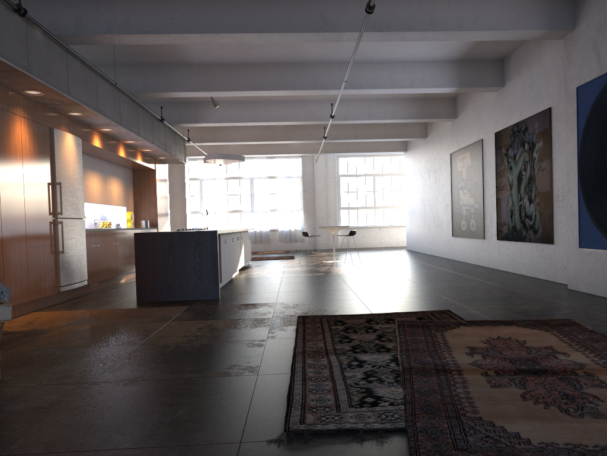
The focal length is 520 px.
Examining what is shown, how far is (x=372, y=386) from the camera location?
10.2 feet

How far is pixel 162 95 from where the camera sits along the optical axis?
9735 millimetres

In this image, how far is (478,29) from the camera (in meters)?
6.89

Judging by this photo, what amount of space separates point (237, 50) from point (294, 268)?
510 centimetres

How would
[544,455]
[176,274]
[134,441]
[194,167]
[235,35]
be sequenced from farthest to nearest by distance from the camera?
[194,167]
[176,274]
[235,35]
[134,441]
[544,455]

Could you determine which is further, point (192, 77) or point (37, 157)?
point (192, 77)

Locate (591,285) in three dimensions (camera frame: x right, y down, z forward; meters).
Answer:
(3.41, 0.60, 6.75)

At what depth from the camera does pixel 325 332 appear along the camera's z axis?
15.5ft

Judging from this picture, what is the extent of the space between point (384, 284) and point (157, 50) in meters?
5.39

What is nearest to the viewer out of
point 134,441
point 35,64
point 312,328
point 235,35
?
point 134,441

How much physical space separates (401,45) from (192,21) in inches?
146

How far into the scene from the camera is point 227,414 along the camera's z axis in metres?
2.81

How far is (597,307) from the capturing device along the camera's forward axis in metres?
5.75

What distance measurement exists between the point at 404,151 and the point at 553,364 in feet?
51.1

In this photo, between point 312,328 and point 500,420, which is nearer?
point 500,420

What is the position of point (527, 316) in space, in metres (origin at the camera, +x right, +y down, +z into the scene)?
(2.06, 0.78, 5.35)

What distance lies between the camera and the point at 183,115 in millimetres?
12387

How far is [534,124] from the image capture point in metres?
8.67

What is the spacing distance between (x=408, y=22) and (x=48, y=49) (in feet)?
14.5

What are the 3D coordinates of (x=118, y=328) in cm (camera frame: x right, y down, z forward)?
(-211, 91, 536)

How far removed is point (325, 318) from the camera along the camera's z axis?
5470 millimetres

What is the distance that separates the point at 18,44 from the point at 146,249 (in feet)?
9.54

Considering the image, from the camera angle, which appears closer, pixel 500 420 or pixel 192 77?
pixel 500 420
